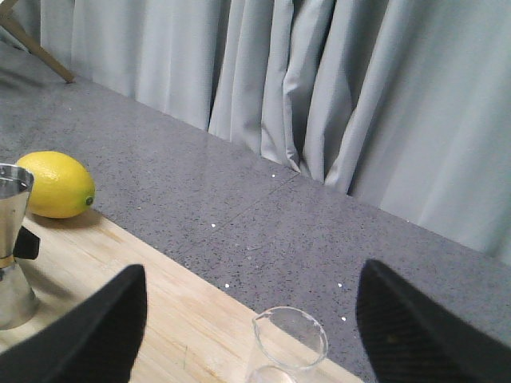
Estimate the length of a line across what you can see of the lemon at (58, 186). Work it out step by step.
Actual size ≈ 7.0 cm
Endpoints: (50, 150), (65, 217)
Apparent size = √((65 - 50)² + (217 - 150)²) = 69 px
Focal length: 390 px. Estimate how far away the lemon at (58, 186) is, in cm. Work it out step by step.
Distance = focal length · actual size / apparent size = 390 · 7.0 / 69 = 39.6 cm
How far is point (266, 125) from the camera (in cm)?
66.7
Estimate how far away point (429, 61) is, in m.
0.54
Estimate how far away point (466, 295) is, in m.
0.46
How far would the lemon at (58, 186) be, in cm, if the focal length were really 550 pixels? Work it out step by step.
Distance = focal length · actual size / apparent size = 550 · 7.0 / 69 = 55.8 cm
